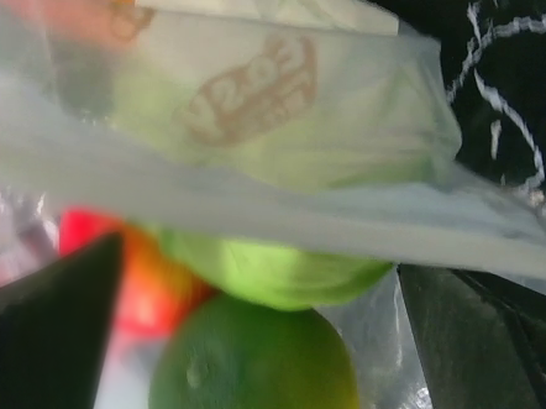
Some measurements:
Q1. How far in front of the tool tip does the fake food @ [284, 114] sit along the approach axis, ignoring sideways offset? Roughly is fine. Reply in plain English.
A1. Close to 3 cm.

